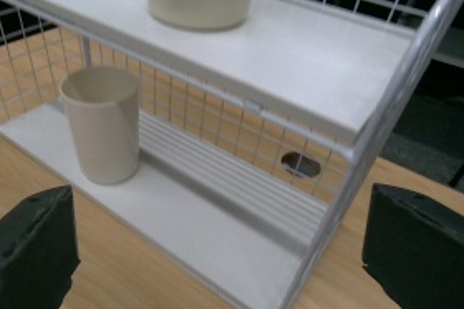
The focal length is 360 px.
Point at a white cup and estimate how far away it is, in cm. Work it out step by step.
Location: (100, 88)
Endpoints: (99, 67), (99, 183)
Size in pixels = 183 - 67 = 116 px
True size ≈ 11.6 cm
Distance = focal length · true size / size in pixels = 360 · 11.6 / 116 = 36.0 cm
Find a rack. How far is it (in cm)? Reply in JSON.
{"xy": [275, 95], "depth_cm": 17.7}
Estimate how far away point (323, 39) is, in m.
0.23
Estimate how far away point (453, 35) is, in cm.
155.3
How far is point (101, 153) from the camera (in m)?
0.34
